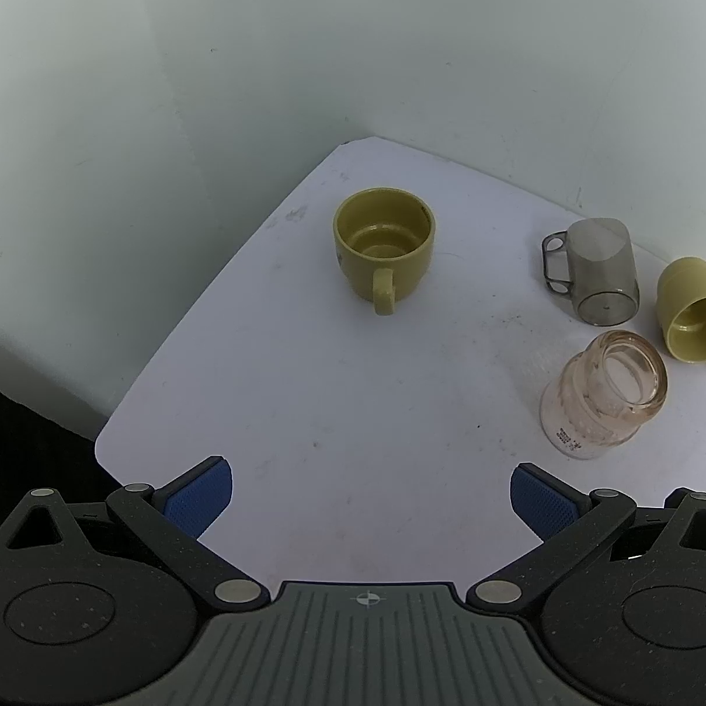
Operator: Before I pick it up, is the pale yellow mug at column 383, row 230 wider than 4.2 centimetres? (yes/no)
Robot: Yes.
